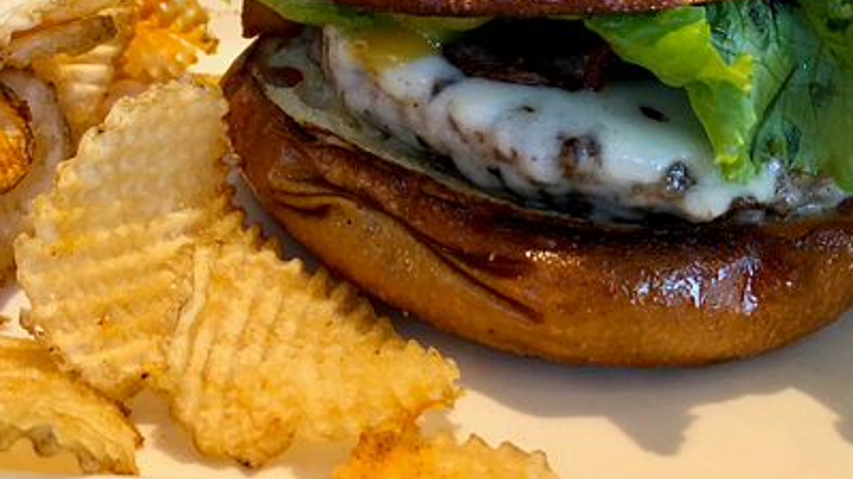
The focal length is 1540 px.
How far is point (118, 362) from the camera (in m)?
0.216
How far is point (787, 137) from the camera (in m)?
0.231
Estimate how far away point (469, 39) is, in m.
0.239
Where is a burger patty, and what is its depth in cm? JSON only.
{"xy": [559, 135], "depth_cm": 22.9}
